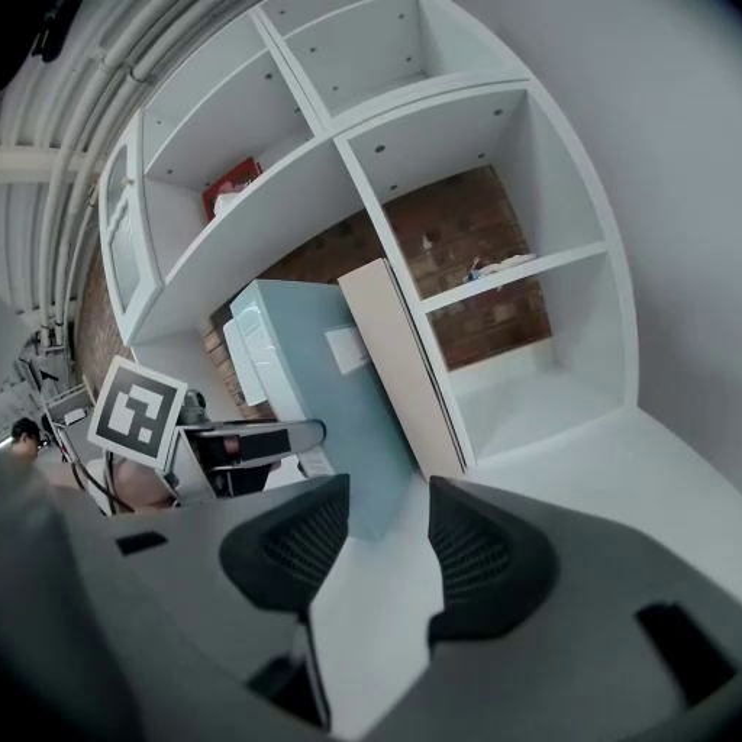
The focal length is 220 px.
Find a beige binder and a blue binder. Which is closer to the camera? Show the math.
Beige binder: at (393, 363), depth ≈ 26.2 cm
Blue binder: at (322, 378), depth ≈ 22.7 cm
Comparison: 22.7 < 26.2
Closer to the camera: blue binder
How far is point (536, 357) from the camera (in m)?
0.455
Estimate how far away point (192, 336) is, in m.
0.578
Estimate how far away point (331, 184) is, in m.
0.297
